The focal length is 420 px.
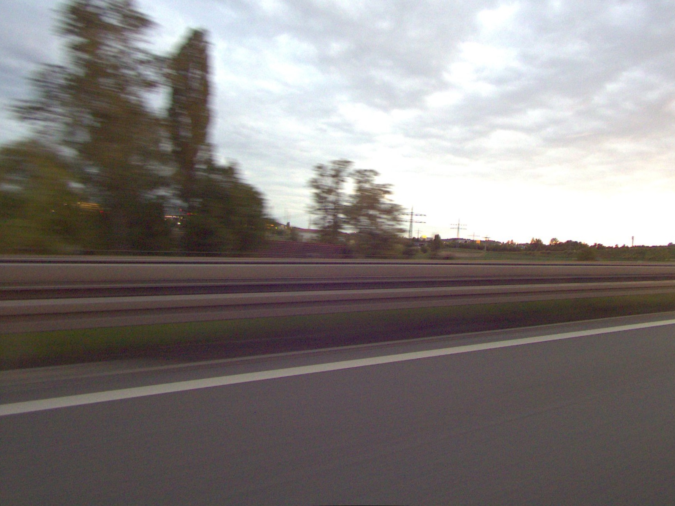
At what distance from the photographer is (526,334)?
739 cm

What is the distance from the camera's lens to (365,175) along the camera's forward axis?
6694cm

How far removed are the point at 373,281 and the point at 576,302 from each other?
5.21 m

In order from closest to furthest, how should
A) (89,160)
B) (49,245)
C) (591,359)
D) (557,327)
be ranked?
(591,359)
(557,327)
(49,245)
(89,160)

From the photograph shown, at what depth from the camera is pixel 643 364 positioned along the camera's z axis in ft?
17.7

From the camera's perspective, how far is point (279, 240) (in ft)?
194

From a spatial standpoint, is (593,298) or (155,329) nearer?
(155,329)

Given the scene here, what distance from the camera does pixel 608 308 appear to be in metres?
10.2

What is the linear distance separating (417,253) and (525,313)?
1990 inches

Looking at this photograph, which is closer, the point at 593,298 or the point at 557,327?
the point at 557,327

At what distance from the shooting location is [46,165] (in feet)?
136

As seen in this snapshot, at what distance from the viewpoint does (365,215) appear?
192ft

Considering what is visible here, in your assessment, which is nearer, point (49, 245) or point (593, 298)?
point (593, 298)

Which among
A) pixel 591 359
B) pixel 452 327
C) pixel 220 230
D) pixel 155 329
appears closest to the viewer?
pixel 591 359

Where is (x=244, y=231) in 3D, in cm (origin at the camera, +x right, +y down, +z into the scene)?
(-1038, -232, 4741)

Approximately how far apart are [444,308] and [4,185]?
43423 millimetres

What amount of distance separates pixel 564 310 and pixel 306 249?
47139 mm

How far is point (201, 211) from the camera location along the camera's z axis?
48.5 metres

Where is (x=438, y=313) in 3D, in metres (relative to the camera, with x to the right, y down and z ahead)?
(2.05, 1.19, 8.28)

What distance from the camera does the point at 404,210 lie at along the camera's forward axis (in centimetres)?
5445

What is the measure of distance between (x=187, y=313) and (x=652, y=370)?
6.15 meters

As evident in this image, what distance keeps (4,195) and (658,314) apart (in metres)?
46.1

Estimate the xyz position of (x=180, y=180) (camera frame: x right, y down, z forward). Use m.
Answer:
(-19.81, -8.81, 54.16)
